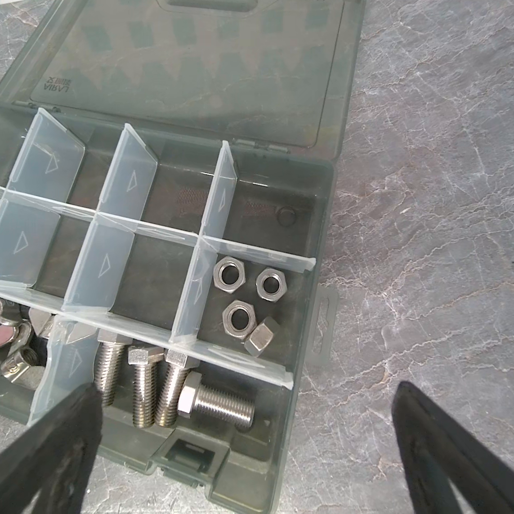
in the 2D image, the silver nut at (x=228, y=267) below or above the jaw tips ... Above.
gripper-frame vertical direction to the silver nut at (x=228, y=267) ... Down.
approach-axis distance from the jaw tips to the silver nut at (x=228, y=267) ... 13.5 cm.
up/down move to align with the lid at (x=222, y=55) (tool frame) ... 9.8 cm up.
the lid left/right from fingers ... 1.9 cm left.
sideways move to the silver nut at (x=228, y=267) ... 1.1 cm left.
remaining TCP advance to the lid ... 26.6 cm.
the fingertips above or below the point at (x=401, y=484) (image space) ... Above.
